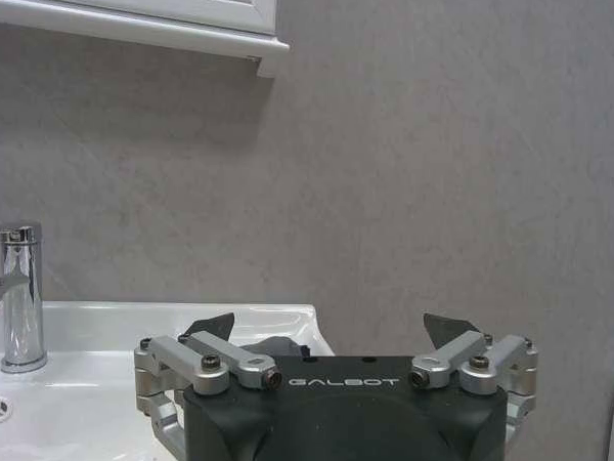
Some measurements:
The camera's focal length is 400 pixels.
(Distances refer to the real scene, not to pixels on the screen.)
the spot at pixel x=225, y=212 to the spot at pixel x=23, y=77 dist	0.337m
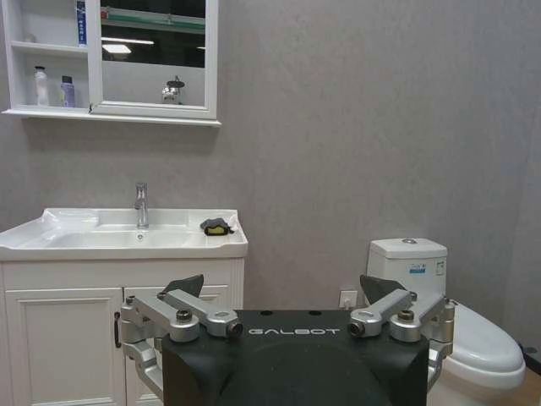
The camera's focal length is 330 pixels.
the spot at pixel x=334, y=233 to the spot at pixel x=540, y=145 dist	1.191m
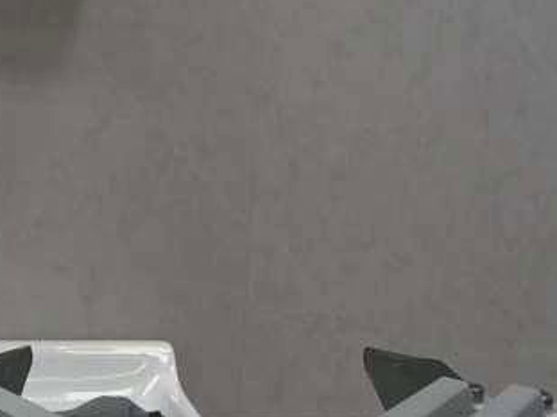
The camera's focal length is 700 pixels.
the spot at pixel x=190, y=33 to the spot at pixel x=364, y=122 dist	0.204m
